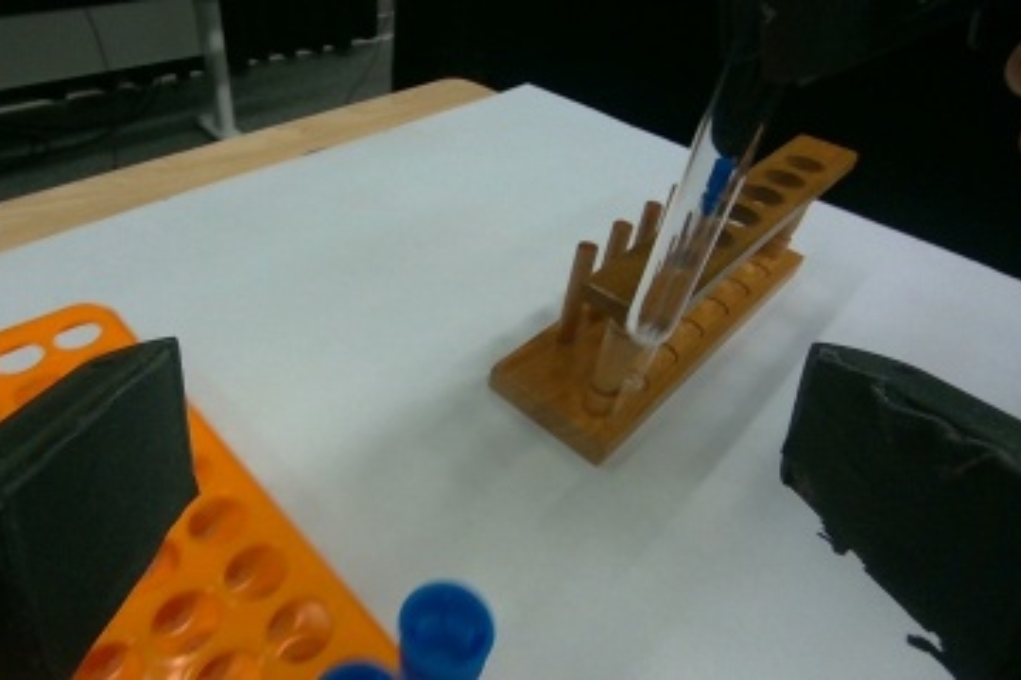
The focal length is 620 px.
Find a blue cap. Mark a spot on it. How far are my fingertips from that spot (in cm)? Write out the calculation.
Where the fingertips would meet: at (481, 382), depth ≈ 11.4 cm
Blue cap: at (446, 624), depth ≈ 10.4 cm
Ahead = object depth - fingertip depth = 10.4 - 11.4 = -1.0 cm
Right of the fingertips ≈ -0.7 cm
Down from the fingertips ≈ 4.1 cm
Distance = sqrt(ahead^2 + right^2 + down^2) = sqrt((-1.0)^2 + (-0.7)^2 + 4.1^2) = 4.3 cm
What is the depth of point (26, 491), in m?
0.056
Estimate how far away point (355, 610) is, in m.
0.175
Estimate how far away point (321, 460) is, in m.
0.271
